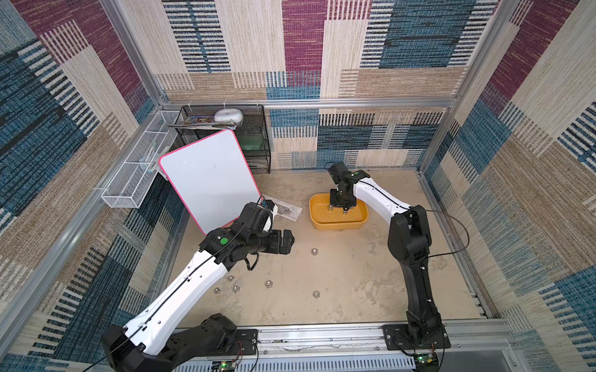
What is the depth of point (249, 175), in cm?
96.4
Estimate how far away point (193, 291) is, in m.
0.434
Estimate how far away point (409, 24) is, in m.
0.760
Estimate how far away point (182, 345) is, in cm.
49.8
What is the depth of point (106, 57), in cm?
69.8
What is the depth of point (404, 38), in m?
0.794
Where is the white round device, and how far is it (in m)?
(222, 115), 0.915 m
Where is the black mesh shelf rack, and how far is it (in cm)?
(194, 126), 80.7 cm
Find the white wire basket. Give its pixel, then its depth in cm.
(126, 188), 71.4 cm
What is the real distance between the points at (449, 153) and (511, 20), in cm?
47.9
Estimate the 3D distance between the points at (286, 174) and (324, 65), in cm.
54.6
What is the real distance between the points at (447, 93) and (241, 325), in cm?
117.5
